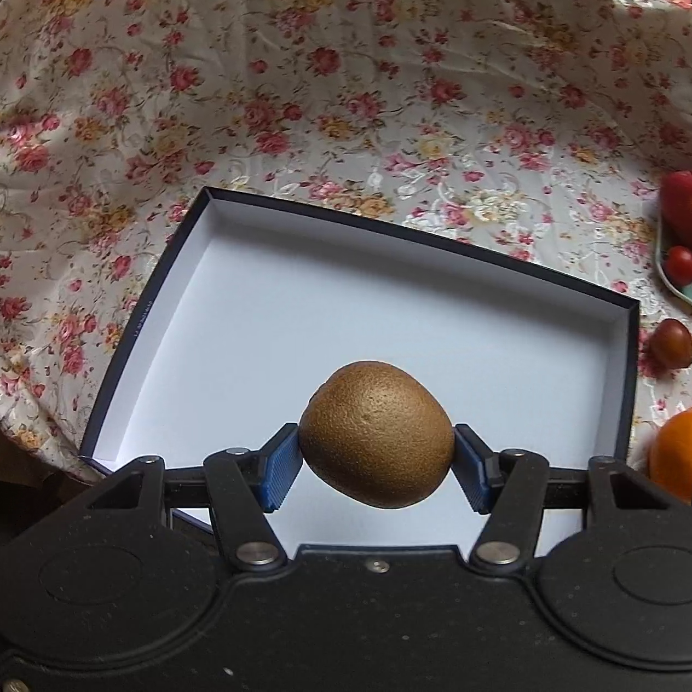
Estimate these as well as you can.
Input: If you cut out the red cherry tomato at (681, 263) and the brown kiwi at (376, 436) and pasted them in a row keeping their left-to-right order, which would be leftmost, the red cherry tomato at (681, 263) or the brown kiwi?
Output: the brown kiwi
Input: If a robot cleared objects in order of distance from the camera, nearest first, would the red cherry tomato at (681, 263) be cleared before the brown kiwi?
Output: no
Input: With columns numbered from the right edge, is the column shift that would bring the red cherry tomato at (681, 263) to the centre positive or negative?
Output: positive
